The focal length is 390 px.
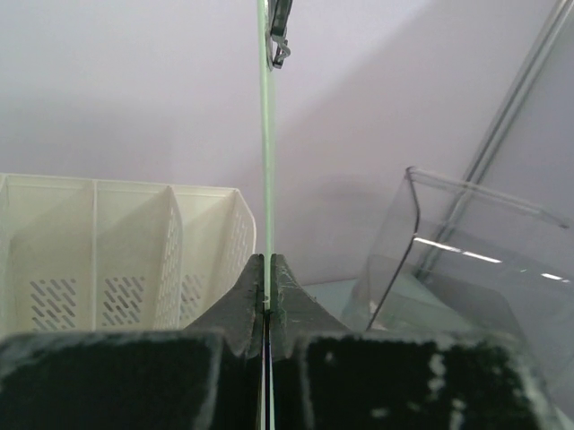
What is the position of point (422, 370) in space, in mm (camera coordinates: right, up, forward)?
(11, -13, 33)

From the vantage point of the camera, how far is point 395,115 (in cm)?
67.5

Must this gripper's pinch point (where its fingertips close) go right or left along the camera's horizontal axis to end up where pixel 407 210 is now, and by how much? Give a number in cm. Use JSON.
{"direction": "right", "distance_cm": 15.8}

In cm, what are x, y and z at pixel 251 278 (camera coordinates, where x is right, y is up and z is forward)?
(-1.1, -1.9, 11.4)

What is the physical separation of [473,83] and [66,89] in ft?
2.214

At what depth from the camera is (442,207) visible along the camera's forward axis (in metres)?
0.491

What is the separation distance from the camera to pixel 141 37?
16.83 inches

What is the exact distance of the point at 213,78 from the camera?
1.613ft

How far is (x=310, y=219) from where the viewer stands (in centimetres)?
71.8

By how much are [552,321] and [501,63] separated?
50.1 cm

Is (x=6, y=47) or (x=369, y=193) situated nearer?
(x=6, y=47)

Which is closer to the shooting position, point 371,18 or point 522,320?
point 522,320

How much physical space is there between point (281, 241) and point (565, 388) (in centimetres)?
59.7

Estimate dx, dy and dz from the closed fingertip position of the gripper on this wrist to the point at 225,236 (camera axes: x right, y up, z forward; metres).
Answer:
(-0.073, -0.010, 0.343)

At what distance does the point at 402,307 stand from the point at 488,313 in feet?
0.344

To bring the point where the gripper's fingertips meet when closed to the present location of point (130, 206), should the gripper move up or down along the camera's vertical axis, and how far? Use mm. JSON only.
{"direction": "up", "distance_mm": 28}

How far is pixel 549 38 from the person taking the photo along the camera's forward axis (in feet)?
2.409

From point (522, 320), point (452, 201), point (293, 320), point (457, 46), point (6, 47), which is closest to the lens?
point (293, 320)

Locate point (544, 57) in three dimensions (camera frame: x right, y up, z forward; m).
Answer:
(0.492, 0.301, 0.747)

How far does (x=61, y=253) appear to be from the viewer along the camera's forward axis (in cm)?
42.8

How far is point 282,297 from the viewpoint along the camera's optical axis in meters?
0.097

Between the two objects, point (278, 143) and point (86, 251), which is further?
point (278, 143)

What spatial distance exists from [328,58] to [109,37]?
293 mm

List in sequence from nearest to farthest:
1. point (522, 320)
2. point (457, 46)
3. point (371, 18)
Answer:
point (522, 320), point (371, 18), point (457, 46)

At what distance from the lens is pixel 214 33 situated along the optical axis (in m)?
0.463

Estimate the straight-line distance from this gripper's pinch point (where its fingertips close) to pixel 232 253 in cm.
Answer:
33.1

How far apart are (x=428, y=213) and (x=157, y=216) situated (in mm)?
323
